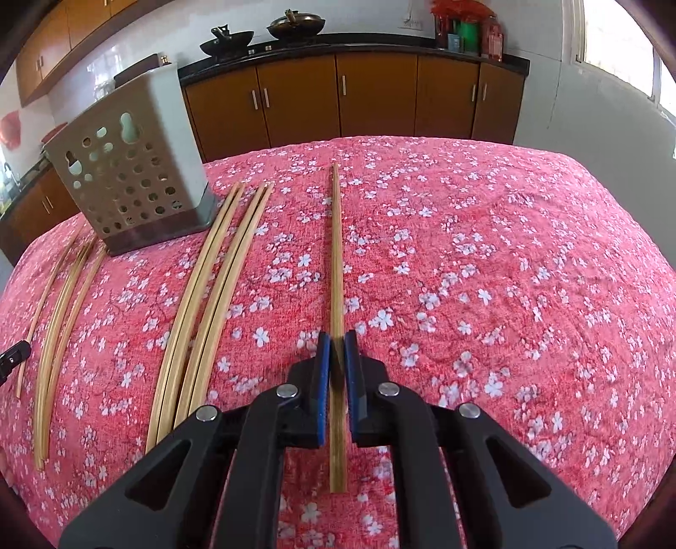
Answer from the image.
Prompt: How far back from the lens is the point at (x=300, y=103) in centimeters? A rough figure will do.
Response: About 107 cm.

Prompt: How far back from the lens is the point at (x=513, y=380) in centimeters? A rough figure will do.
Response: About 10 cm.

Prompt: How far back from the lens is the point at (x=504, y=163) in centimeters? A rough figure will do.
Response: About 27 cm.

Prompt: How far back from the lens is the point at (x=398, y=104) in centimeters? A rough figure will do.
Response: About 112 cm.

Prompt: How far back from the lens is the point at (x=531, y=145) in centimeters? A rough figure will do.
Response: About 112 cm.

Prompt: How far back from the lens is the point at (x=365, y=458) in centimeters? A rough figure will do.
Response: About 9 cm.

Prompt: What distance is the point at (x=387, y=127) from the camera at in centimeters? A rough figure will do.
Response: About 122 cm.

